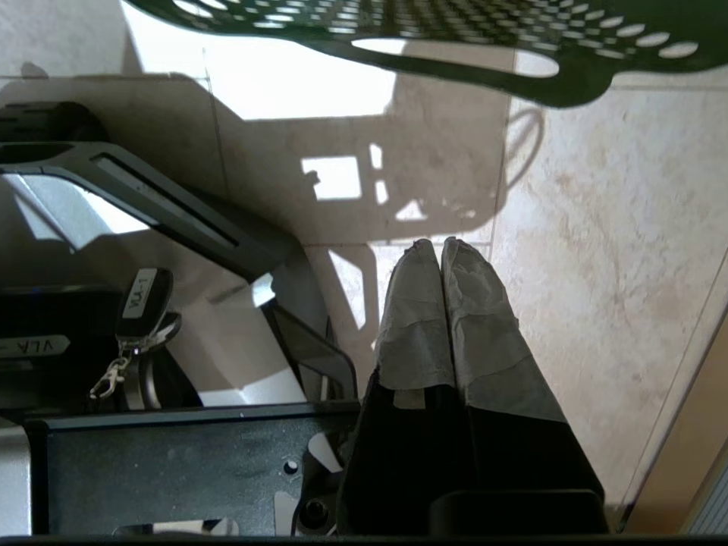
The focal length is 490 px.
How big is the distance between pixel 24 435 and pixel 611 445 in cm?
91.4

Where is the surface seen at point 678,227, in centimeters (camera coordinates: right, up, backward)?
(42.3, 6.1, -62.7)

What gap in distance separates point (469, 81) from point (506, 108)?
0.055 meters

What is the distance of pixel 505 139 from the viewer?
569mm

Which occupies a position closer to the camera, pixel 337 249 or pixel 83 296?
pixel 83 296

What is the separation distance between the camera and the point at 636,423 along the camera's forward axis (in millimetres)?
832

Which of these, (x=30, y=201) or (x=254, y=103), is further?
(x=254, y=103)

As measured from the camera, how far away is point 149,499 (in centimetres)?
22.2

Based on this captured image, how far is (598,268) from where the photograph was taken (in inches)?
26.07

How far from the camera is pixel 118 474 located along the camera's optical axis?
223 mm

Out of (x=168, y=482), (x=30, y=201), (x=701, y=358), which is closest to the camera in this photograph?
(x=168, y=482)

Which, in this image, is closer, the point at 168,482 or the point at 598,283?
the point at 168,482

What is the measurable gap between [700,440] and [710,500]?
0.093 metres

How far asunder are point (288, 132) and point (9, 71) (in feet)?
0.963

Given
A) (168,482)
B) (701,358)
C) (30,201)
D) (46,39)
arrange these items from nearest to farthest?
(168,482) < (30,201) < (46,39) < (701,358)

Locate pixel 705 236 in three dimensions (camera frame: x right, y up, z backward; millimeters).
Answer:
(466, 50, -632)

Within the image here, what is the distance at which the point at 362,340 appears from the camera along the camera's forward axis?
0.732 meters

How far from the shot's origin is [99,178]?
36.6 cm

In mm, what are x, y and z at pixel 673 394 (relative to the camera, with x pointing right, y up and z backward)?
(526, -207, -790)

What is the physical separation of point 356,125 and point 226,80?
148mm

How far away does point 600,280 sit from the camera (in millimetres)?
673

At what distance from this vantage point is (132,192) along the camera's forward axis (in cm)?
38.1

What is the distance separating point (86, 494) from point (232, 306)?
212 millimetres
